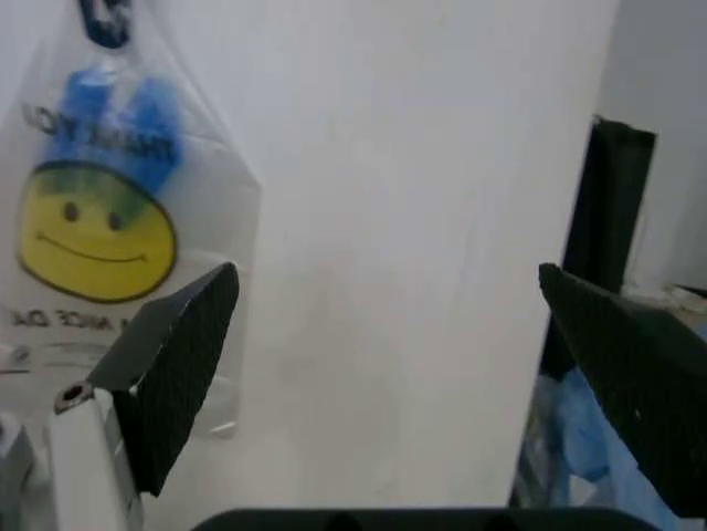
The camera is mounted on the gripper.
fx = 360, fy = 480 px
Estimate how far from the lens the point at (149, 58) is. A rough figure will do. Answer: approximately 0.35 meters
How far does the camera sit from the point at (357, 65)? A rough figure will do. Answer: approximately 0.38 meters
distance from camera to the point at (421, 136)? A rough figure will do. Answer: approximately 0.40 meters
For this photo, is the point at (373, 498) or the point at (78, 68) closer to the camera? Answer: the point at (78, 68)
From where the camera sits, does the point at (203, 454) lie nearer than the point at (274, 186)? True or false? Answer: false
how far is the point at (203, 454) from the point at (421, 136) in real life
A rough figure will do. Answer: approximately 0.40 meters
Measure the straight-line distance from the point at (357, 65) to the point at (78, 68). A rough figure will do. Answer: approximately 0.27 meters
